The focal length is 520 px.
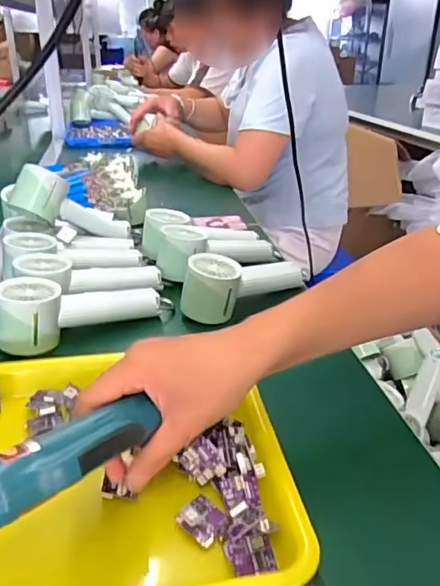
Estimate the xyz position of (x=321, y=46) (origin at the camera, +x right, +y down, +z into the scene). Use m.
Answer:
(0.225, -0.548, 1.128)

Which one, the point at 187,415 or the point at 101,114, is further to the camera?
the point at 101,114

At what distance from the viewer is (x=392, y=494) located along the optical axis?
42.5 centimetres

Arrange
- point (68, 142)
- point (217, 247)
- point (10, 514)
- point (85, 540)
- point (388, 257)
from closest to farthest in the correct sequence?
1. point (10, 514)
2. point (85, 540)
3. point (388, 257)
4. point (217, 247)
5. point (68, 142)

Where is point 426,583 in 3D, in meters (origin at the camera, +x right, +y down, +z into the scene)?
(0.154, 0.216, 0.384)

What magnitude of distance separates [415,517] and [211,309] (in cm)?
28.9

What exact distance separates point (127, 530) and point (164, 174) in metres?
0.989

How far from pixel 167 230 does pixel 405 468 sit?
1.310 ft

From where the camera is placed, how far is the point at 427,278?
406 millimetres

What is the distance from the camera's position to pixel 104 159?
1.083 m

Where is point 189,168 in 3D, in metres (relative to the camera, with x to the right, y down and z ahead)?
(-0.073, -0.300, 1.232)

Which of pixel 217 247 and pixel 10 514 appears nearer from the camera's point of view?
pixel 10 514

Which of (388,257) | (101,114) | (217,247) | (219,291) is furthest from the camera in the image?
(101,114)

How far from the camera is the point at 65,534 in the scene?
34.5 centimetres

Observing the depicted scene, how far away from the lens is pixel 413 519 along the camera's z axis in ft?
1.349

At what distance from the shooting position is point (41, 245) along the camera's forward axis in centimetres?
64.7

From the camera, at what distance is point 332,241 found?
1291 mm

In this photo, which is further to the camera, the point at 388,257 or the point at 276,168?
the point at 276,168

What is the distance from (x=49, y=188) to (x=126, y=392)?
0.418 metres

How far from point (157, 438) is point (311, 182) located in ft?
3.187

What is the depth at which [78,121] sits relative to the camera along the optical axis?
5.419ft

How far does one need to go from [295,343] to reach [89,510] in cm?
18.3

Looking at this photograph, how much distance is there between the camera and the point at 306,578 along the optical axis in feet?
0.958
